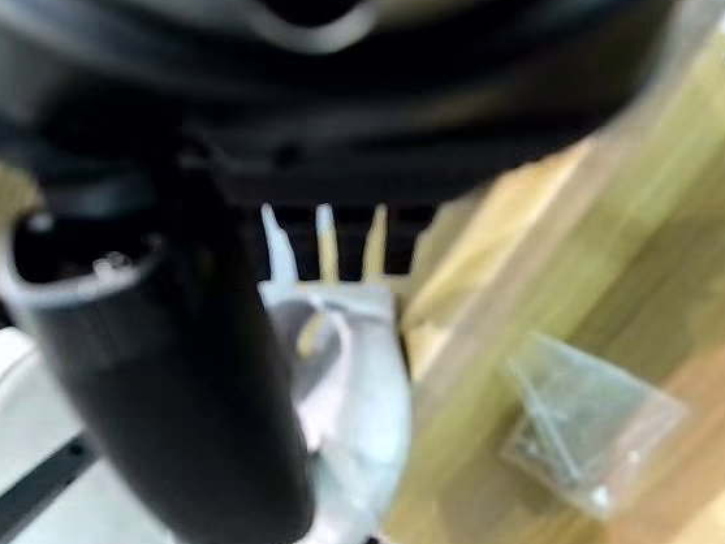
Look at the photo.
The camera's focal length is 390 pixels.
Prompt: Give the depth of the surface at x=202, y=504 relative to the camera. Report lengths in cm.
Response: I'd say 6.9 centimeters.

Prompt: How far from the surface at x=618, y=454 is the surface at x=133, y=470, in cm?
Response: They're about 31.8 centimeters apart.

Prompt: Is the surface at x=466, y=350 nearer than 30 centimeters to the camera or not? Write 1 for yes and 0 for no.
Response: 1

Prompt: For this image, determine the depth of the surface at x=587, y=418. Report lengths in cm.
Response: Somewhere near 31.0 centimeters.

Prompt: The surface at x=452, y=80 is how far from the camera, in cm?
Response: Approximately 4.5 centimeters.

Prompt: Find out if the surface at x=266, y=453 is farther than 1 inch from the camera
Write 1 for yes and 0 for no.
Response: 1

